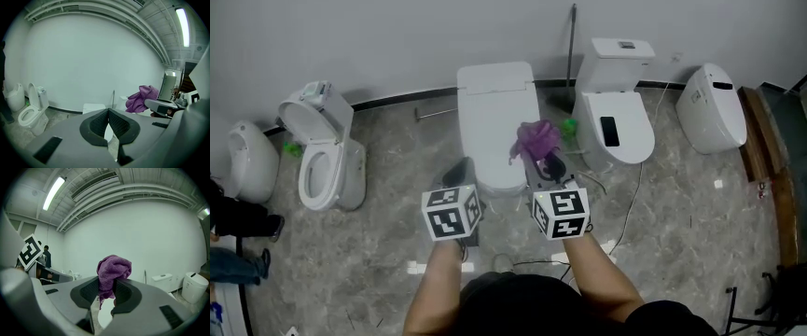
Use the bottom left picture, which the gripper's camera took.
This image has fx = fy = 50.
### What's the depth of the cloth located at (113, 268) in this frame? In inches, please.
3.7 in

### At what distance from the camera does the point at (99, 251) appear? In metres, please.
1.275 m

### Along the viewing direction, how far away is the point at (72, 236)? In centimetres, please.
189.9 cm

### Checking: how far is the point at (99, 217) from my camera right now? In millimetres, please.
1354 mm

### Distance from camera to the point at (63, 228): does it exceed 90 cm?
yes

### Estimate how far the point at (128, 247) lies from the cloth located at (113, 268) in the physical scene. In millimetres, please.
1022 mm

